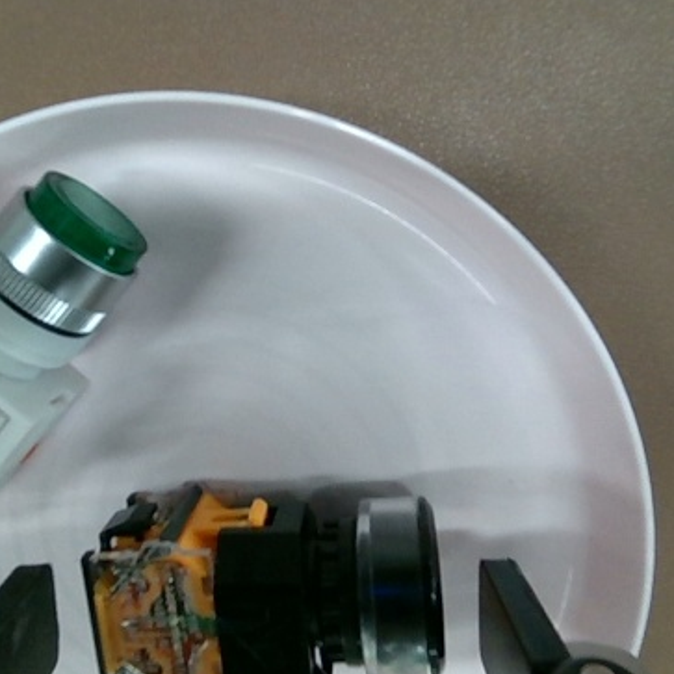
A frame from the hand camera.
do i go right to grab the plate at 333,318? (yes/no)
yes
